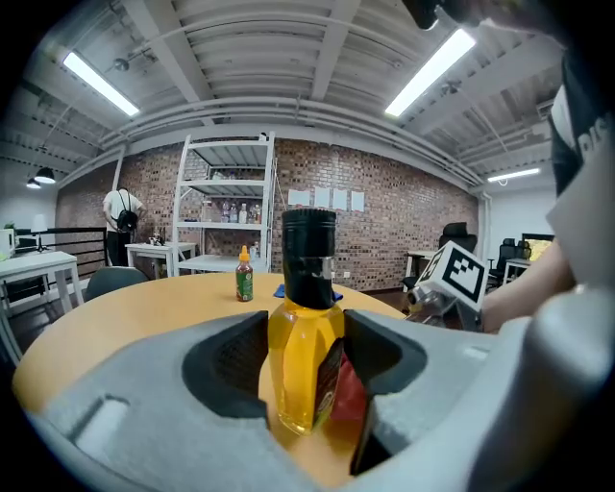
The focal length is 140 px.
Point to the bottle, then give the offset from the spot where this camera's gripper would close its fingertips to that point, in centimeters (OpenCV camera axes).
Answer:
[300, 356], offset (-1.2, 1.8, -3.3)

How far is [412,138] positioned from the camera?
1672 millimetres

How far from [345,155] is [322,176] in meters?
0.55

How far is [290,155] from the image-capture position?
6.251 feet

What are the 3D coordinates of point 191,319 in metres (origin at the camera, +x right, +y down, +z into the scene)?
(-0.295, 0.197, 0.288)

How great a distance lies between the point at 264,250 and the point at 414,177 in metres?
2.94

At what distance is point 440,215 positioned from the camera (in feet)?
8.01

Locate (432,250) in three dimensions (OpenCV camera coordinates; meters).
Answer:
(2.597, 0.159, 2.451)

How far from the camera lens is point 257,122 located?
1785 mm

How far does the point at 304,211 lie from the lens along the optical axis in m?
0.07

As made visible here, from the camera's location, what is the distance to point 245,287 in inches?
16.76

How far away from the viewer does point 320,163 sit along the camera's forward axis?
78.05 inches

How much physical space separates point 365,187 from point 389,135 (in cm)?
90.5

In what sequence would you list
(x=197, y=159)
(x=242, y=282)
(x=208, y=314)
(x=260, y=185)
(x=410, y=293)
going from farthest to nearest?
1. (x=197, y=159)
2. (x=260, y=185)
3. (x=242, y=282)
4. (x=208, y=314)
5. (x=410, y=293)

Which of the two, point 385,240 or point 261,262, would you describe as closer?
point 261,262

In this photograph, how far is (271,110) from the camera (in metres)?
1.48

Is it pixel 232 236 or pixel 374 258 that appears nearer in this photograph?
pixel 232 236

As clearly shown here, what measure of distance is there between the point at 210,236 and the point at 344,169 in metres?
2.20
